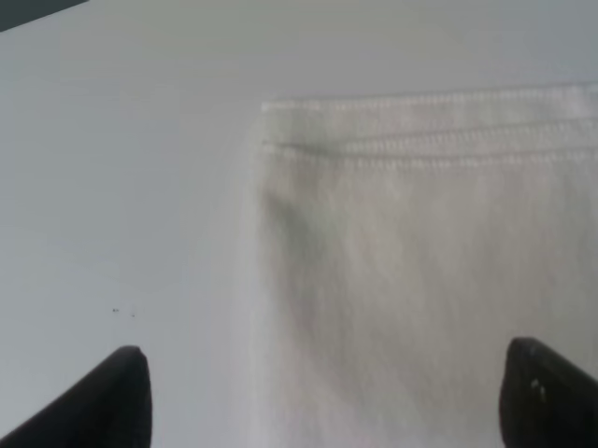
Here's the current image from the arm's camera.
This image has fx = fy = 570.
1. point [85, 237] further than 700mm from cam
No
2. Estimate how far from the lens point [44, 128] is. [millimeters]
311mm
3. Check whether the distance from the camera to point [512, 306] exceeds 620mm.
No
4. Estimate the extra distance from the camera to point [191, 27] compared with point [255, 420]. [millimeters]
74mm
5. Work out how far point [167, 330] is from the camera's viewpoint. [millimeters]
271mm
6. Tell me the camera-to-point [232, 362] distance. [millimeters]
263mm
